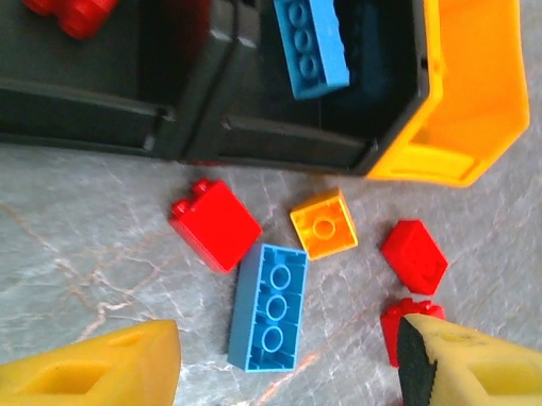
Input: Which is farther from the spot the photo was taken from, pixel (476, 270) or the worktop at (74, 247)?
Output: pixel (476, 270)
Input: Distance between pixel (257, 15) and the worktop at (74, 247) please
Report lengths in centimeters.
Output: 12.7
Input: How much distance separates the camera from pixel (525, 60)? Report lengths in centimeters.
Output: 47.5
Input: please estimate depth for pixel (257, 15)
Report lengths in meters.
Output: 0.155
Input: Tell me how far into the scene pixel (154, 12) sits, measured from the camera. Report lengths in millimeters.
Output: 194
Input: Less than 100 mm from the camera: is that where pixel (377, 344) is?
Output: no
